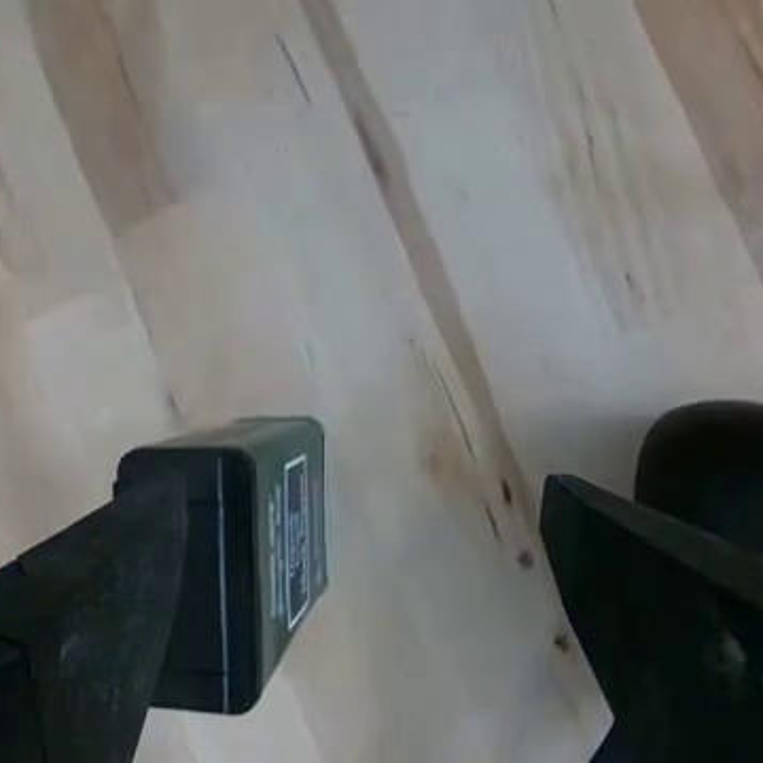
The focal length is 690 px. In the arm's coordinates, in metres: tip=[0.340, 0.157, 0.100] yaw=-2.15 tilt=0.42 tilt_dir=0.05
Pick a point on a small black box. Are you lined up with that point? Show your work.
Small black box: pixel (259, 556)
Going straight down, the gripper lands at: (426, 438)
Gap right in the picture: about -0.030 m
Gap up in the picture: about -0.020 m
Picture right, in the arm's axes = (cos(yaw), sin(yaw)) = (cos(-2.15), sin(-2.15)) = (-0.547, -0.837)
Picture up, in the arm's axes = (-sin(yaw), cos(yaw)) = (0.837, -0.547)
Move = gap right * picture right + gap up * picture up = -0.030 * (-0.547, -0.837) + (-0.020) * (0.837, -0.547) = (0.000, 0.036) m
Target = tip + move = (0.340, 0.157) + (0.000, 0.036) = (0.340, 0.193) m
Length of the move = sqrt(0.000^2 + 0.036^2) = 0.036 m
Lined up (within 0.02 m)? 0.036 >= 0.02, so no
